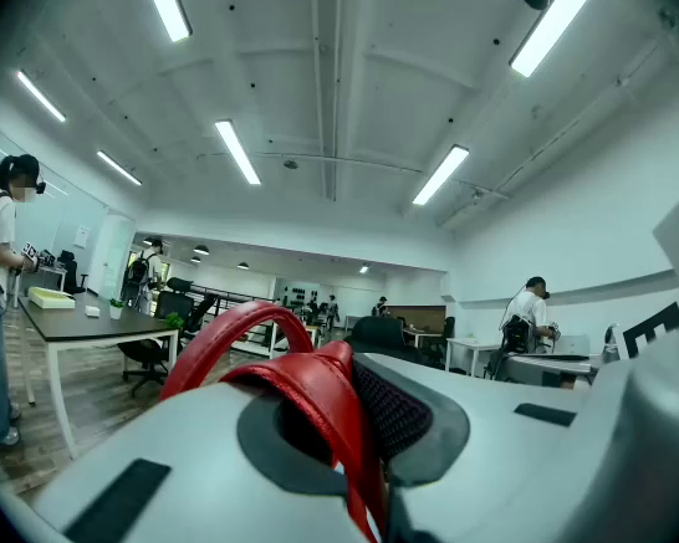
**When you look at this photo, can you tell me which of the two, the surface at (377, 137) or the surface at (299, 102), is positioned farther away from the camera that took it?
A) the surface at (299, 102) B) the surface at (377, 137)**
B

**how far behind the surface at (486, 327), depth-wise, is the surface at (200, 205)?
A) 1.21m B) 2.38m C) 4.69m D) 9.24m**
A

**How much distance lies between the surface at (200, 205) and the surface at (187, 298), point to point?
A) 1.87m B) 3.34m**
B

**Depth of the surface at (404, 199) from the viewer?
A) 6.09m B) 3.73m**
B

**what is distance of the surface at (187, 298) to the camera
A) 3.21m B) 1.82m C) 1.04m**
B

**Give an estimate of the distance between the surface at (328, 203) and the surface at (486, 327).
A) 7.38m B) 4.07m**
B

